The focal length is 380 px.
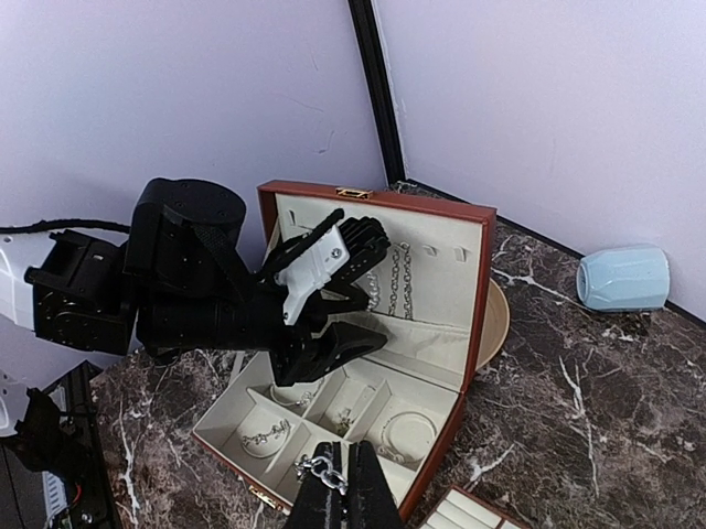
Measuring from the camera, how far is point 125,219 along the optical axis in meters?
0.516

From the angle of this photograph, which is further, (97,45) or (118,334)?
(97,45)

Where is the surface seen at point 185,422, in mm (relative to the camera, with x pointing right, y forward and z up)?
(-203, 432, -204)

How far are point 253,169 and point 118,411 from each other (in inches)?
17.61

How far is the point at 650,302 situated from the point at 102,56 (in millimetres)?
781

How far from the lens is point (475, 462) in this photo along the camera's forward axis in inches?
12.80

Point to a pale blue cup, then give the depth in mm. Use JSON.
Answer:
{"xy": [623, 279], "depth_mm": 360}

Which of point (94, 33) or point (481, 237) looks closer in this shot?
point (481, 237)

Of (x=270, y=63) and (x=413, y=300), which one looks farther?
(x=270, y=63)

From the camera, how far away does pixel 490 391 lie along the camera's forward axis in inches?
14.94

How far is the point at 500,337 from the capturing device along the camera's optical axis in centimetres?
39.9

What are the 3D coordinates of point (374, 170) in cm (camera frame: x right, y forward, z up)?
(6.7, 78.4, 20.1)

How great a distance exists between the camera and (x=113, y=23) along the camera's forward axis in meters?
0.379

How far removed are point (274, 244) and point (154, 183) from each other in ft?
0.625

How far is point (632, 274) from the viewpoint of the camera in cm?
35.6

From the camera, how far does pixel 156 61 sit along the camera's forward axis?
0.443 metres

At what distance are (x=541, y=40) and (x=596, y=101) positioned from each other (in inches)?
4.16

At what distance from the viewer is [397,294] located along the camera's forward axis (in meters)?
0.349
